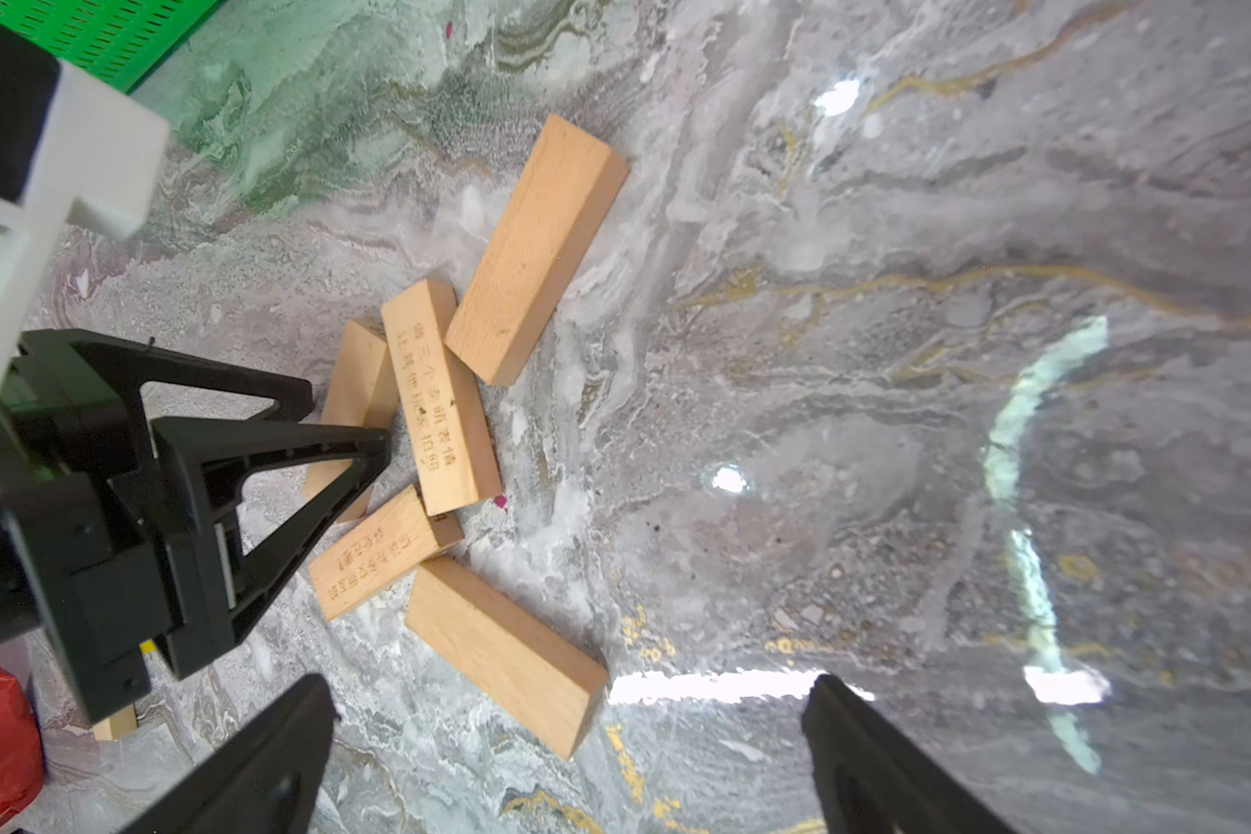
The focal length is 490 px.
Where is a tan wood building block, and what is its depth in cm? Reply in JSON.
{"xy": [574, 170], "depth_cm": 14.0}
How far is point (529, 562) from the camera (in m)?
0.17
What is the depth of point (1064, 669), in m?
0.10
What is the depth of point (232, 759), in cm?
7.2
